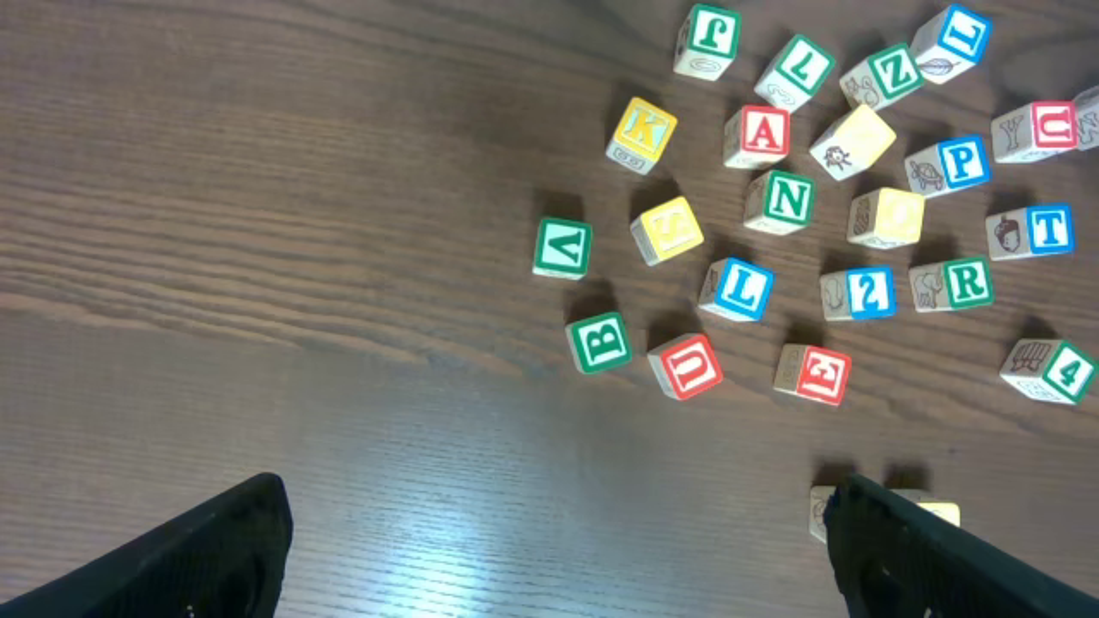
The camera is three hundred forty-eight millimetres above the table.
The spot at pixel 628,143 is thirty millimetres above the table.
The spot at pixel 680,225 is thirty millimetres above the table.
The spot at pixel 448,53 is zero millimetres above the table.
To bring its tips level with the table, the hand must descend two hundred fifty-two millimetres.
